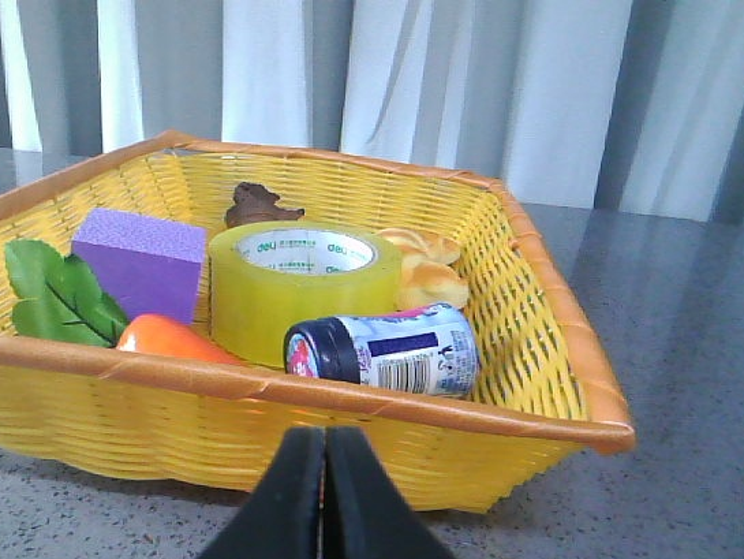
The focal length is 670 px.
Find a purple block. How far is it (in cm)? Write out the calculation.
Pixel: (145, 257)
Opposite edges: (79, 256), (199, 278)
Size in the image = sqrt((199 - 79)^2 + (278 - 256)^2) = 122 px
Actual size ≈ 5.5 cm
Depth = focal length * actual size / size in the image = 670 * 5.5 / 122 = 30.2 cm
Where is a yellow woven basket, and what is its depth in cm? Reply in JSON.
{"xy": [534, 306], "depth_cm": 32.9}
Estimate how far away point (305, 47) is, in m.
0.690
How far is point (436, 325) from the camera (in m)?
0.309
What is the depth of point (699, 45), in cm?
65.7
